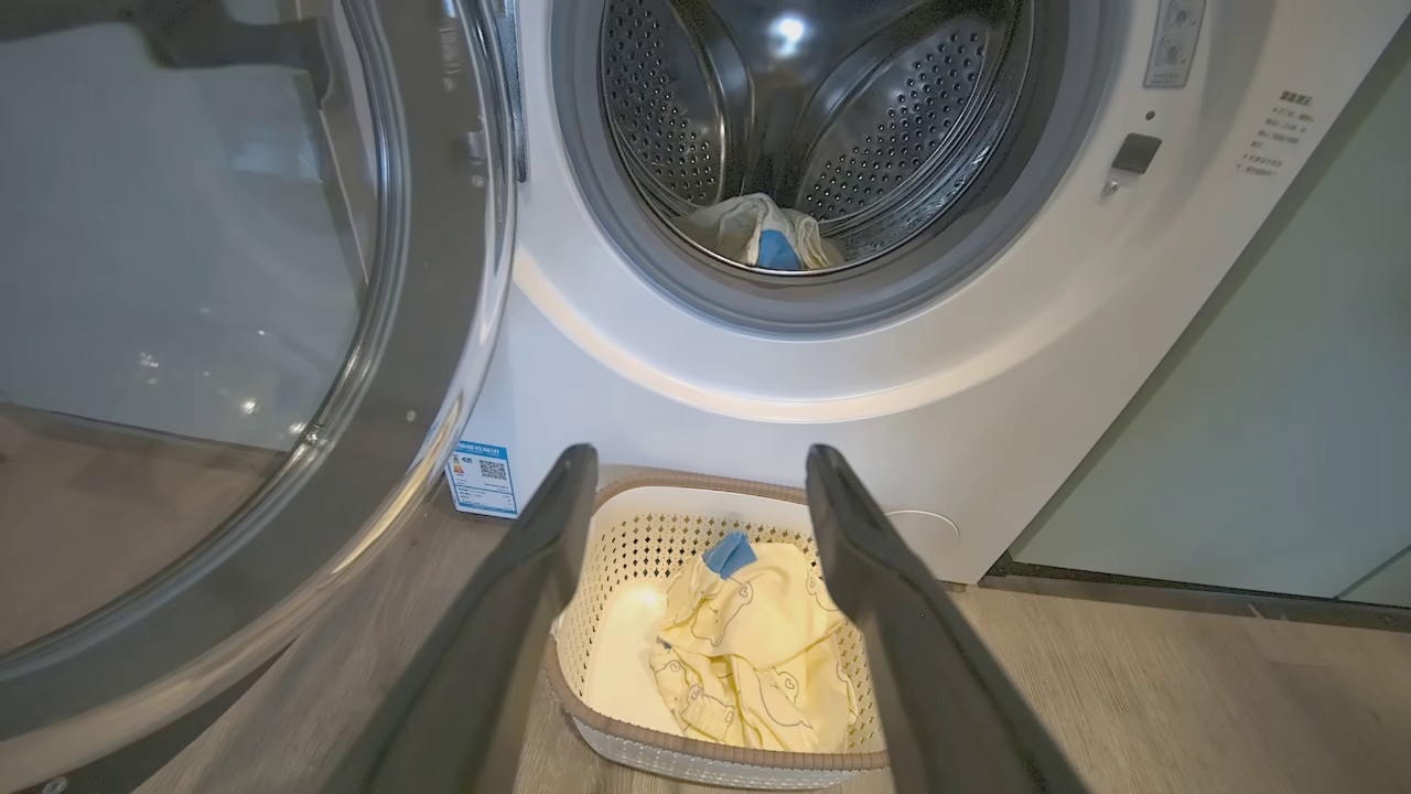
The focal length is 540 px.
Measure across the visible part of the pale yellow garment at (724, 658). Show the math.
True span ~ 18.2 cm
Opposite edges: (654, 670), (836, 641)
Span in pixels = sqrt((836 - 654)**2 + (670 - 641)**2) = 184 px
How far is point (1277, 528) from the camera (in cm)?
51.0
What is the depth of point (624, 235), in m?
0.395
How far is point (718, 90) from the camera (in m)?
0.614
